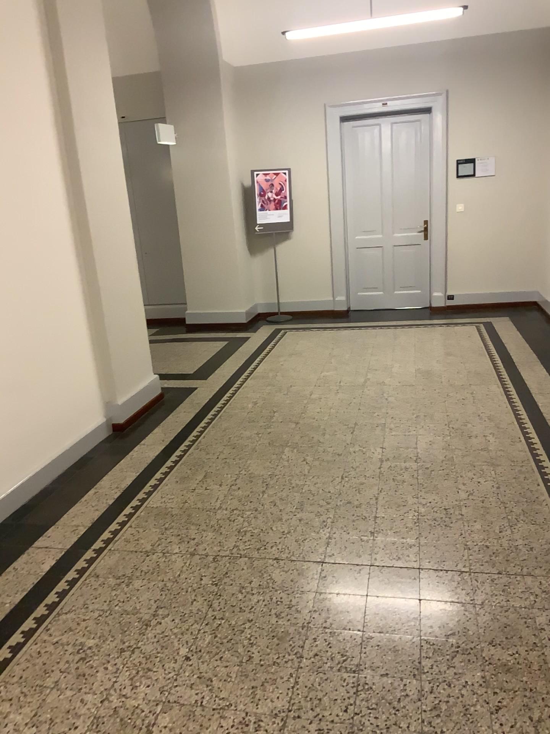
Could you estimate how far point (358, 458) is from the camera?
357cm

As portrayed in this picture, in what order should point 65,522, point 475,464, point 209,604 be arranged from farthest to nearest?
point 475,464
point 65,522
point 209,604

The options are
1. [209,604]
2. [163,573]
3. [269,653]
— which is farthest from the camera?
[163,573]

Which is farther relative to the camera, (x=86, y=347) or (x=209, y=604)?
(x=86, y=347)

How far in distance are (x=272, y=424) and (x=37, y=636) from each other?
2165 millimetres

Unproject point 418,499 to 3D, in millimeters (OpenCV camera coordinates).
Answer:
(725, 702, 3055)

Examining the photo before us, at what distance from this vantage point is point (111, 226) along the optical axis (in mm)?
4254

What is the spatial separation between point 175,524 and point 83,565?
0.47 meters

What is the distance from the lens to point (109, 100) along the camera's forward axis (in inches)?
166

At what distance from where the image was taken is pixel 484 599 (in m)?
2.29

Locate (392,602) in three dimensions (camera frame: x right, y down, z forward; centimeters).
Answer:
(45, 92, 232)

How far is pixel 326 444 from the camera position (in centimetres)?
379

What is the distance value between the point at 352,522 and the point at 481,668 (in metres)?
0.99

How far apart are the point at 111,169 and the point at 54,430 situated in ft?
6.10

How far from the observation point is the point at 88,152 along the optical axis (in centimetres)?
405

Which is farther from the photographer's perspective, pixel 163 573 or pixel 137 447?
pixel 137 447

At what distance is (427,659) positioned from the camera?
2035 mm

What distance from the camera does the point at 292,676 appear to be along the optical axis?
202cm

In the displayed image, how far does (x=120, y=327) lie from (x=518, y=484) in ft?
9.18

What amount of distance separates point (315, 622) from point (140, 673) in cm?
64

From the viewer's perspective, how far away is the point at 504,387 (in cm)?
452

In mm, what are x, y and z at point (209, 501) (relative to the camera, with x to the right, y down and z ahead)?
(-340, 750, 3201)
